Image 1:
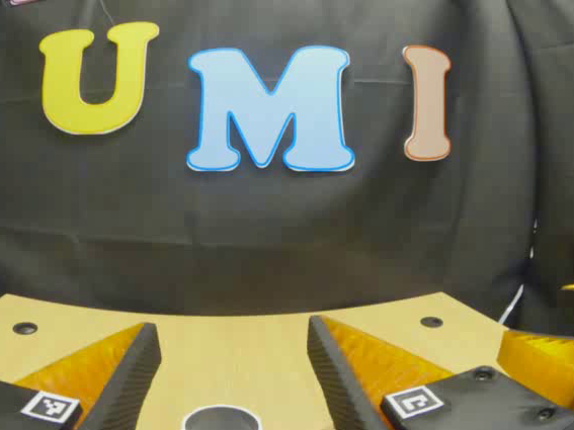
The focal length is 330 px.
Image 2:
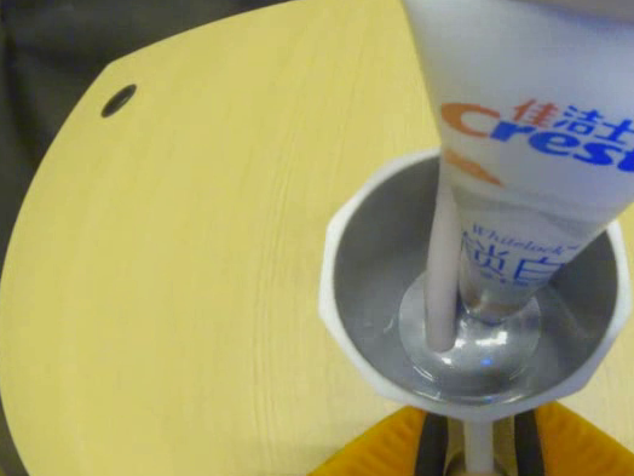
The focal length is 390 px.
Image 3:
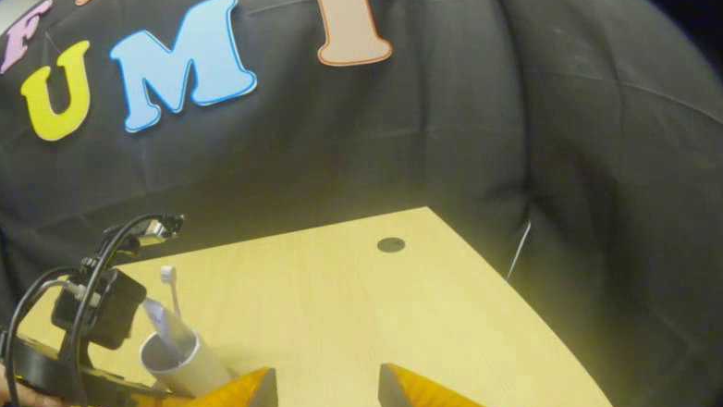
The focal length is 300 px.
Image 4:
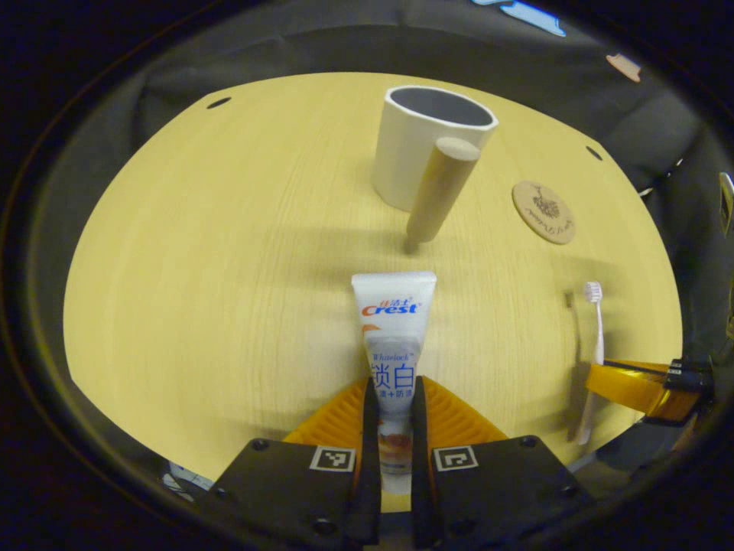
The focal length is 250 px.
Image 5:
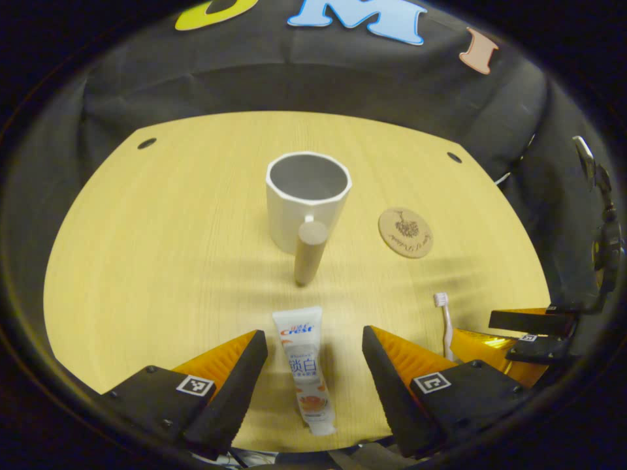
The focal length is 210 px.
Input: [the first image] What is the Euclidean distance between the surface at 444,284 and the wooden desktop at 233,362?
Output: A string stretched from the surface at 444,284 to the wooden desktop at 233,362 would measure 64.8 cm.
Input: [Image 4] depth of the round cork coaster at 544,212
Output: From the lens, the round cork coaster at 544,212 is about 22.4 cm away.
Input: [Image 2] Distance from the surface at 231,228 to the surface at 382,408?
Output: The Euclidean distance from the surface at 382,408 to the surface at 231,228 measures 16.1 cm.
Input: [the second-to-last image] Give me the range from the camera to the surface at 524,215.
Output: Judging by eye, the surface at 524,215 is 22.0 cm from the camera.
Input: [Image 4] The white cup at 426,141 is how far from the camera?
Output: The distance from the camera to the white cup at 426,141 comes out to 13.5 cm.
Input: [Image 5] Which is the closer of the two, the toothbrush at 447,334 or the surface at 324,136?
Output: Between the surface at 324,136 and the toothbrush at 447,334, the nearer to the camera turns out to be the toothbrush at 447,334.
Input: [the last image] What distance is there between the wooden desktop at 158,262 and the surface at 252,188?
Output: The actual distance between the wooden desktop at 158,262 and the surface at 252,188 is close to 19.3 cm.
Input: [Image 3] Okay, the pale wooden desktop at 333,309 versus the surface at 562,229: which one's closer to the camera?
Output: Looking at the pale wooden desktop at 333,309 and the surface at 562,229, the camera sits closer to the pale wooden desktop at 333,309.
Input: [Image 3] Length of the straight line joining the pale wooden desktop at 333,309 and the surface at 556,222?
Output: Straight-line distance, the pale wooden desktop at 333,309 to the surface at 556,222: 48.4 cm.
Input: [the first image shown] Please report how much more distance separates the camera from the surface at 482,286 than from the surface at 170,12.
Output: Relative to the surface at 170,12, the surface at 482,286 is further back by 27.9 cm.
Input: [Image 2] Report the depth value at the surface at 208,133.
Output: Measured from the camera, the surface at 208,133 is 32.9 cm away.
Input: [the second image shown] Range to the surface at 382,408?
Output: The depth of the surface at 382,408 is 17.6 cm.
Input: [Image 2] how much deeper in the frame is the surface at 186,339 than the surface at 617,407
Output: Along the optical axis, the surface at 186,339 is offset behind the surface at 617,407 by 10.8 cm.
